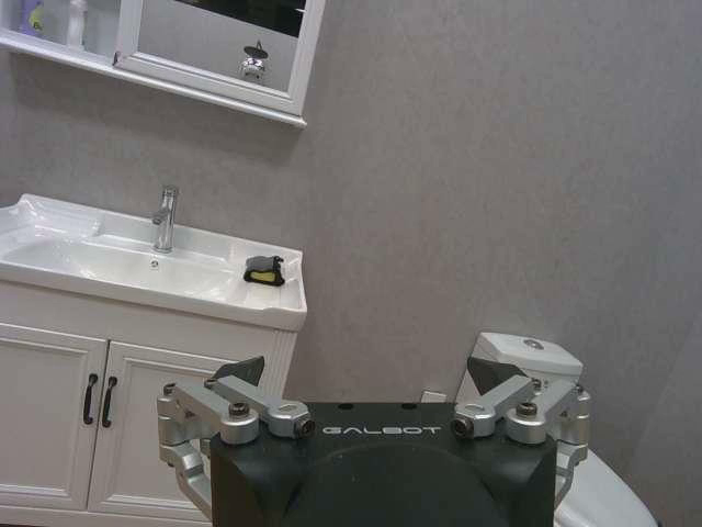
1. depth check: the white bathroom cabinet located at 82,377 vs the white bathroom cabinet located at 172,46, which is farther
white bathroom cabinet located at 172,46
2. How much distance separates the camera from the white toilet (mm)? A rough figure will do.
1187
